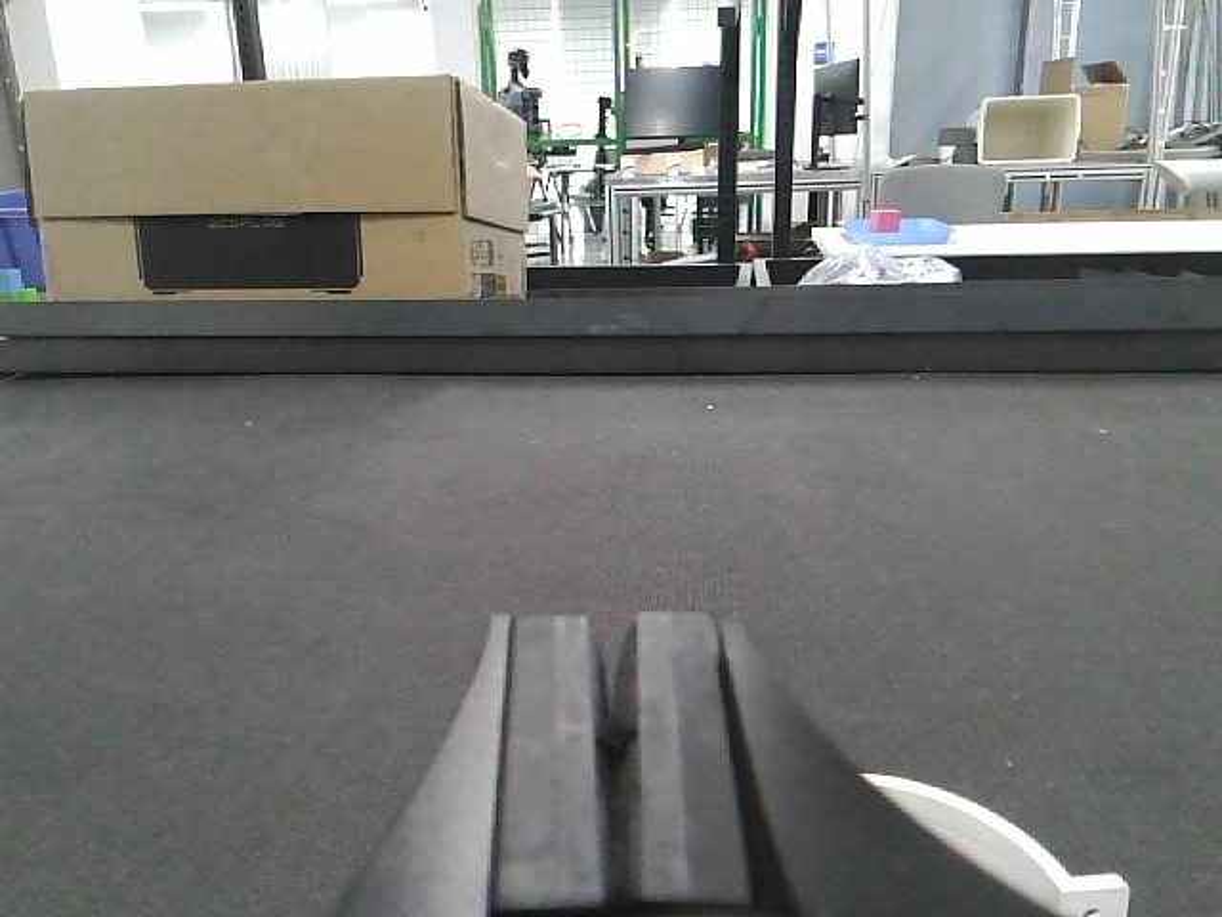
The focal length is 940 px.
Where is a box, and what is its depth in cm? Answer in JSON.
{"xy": [308, 190], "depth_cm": 95.4}
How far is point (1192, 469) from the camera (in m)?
0.639
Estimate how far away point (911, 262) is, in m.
1.628
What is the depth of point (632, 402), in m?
0.847
